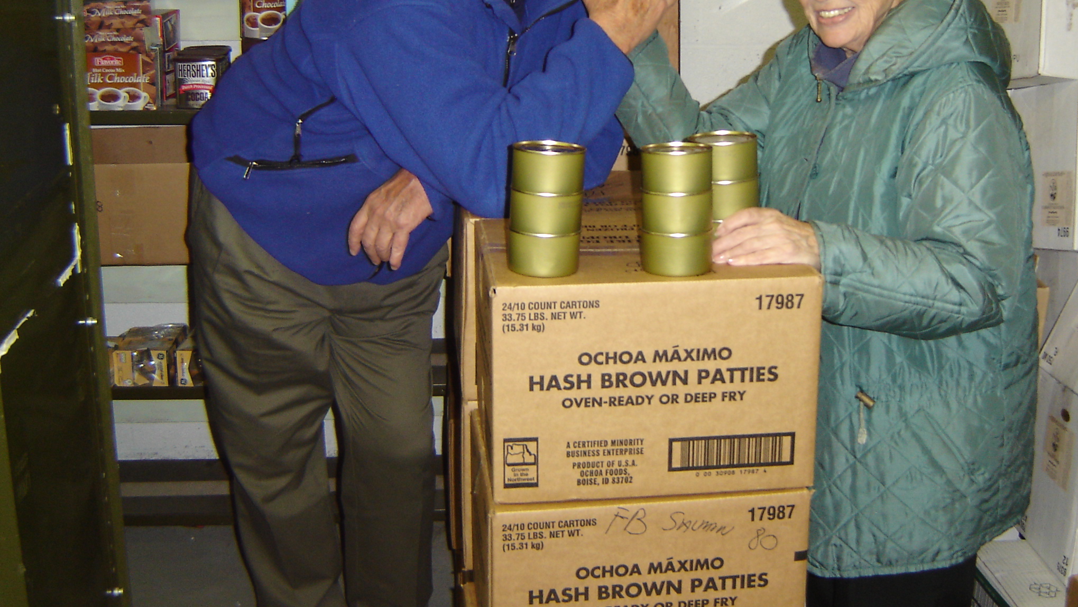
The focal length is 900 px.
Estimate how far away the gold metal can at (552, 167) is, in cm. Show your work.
Opposite edges: (511, 168), (584, 168)
Real size: about 8.0 cm
Size in pixels = 584 - 511 = 73 px
Distance from the camera = focal length * real size / size in pixels = 900 * 8.0 / 73 = 98.6 cm
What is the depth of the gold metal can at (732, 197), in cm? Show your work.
Opposite edges: (712, 200), (759, 200)
Real size: about 5.9 cm
Size in pixels = 759 - 712 = 47 px
Distance from the camera = focal length * real size / size in pixels = 900 * 5.9 / 47 = 113.0 cm
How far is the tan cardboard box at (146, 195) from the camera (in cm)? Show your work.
Opposite edges: (139, 125), (139, 264)
Real size: about 34.4 cm
Size in pixels = 264 - 125 = 139 px
Distance from the camera = focal length * real size / size in pixels = 900 * 34.4 / 139 = 222.7 cm
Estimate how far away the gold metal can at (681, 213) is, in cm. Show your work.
Opposite edges: (642, 214), (712, 213)
Real size: about 7.6 cm
Size in pixels = sqrt((712 - 642)^2 + (214 - 213)^2) = 70 px
Distance from the camera = focal length * real size / size in pixels = 900 * 7.6 / 70 = 97.7 cm
